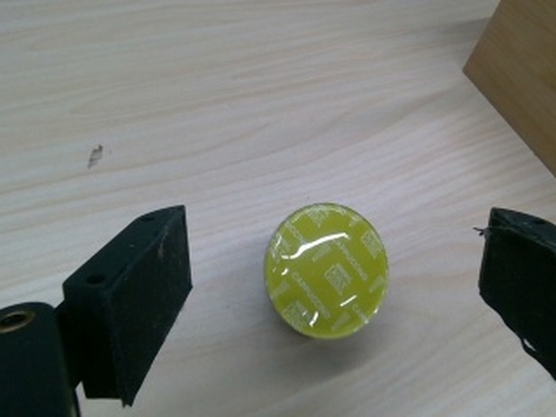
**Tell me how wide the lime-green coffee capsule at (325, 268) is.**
4.7 cm

